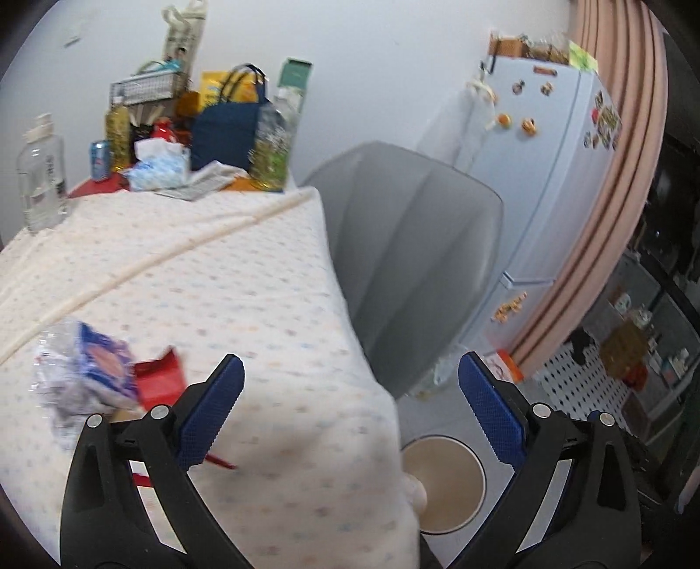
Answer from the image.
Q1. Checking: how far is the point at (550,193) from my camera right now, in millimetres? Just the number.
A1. 678

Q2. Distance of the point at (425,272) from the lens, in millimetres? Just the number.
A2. 514

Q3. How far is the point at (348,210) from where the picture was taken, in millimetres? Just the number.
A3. 618

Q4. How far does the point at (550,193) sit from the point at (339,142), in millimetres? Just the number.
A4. 796

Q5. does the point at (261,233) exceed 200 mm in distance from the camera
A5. yes

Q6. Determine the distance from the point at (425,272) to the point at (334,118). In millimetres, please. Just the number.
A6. 724

